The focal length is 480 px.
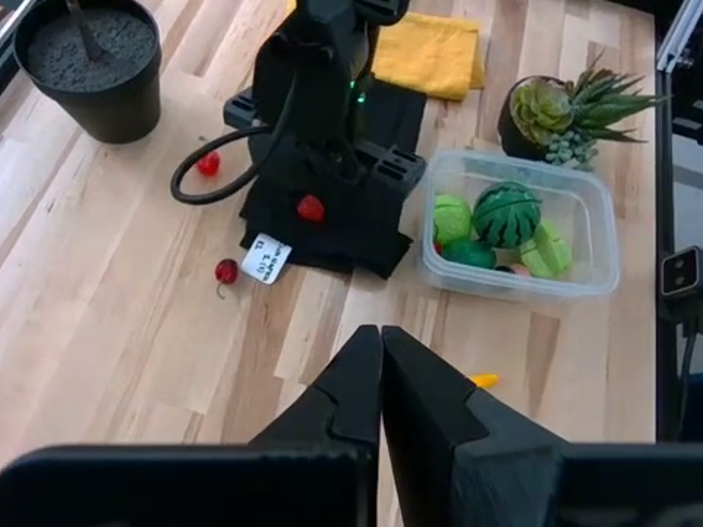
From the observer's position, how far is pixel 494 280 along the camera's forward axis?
1.319 ft

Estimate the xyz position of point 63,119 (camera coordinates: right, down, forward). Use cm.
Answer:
(-30.0, -15.0, 48.8)

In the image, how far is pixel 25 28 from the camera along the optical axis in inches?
16.26

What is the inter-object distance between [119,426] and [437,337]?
11.44 inches

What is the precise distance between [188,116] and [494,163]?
0.324 m

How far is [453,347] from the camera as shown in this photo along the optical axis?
454mm

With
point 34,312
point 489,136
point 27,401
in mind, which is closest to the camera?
point 27,401

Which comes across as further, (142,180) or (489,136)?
(489,136)

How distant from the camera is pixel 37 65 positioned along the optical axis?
1.349 ft

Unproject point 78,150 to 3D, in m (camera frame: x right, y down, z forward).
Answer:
(-0.279, -0.116, 0.477)

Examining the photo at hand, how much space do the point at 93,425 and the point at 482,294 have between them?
1.217 feet

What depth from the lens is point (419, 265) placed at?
475 mm

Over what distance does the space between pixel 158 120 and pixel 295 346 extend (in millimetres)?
284

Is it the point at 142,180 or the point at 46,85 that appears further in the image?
the point at 142,180

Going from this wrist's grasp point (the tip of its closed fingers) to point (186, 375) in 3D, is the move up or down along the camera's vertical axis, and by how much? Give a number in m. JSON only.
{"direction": "down", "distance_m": 0.078}

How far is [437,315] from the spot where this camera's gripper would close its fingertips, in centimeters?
36.3

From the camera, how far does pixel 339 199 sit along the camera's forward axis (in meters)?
0.482

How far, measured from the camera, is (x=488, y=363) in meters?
0.452

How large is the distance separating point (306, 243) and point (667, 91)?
0.529 m

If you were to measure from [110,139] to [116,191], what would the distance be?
55mm

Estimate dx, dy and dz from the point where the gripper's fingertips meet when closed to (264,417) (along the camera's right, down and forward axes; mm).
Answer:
(-84, 113, 297)

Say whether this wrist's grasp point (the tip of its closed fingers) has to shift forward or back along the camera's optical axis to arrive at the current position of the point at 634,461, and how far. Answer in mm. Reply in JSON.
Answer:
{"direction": "back", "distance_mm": 74}

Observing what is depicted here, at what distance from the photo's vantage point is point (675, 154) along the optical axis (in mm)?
1681

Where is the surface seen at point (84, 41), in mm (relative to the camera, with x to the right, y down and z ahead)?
(-232, -193, 406)

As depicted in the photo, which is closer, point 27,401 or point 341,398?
point 341,398

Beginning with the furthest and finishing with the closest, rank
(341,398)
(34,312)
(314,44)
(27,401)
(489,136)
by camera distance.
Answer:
(489,136) > (34,312) > (27,401) > (314,44) > (341,398)

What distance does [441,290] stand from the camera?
47.3 cm
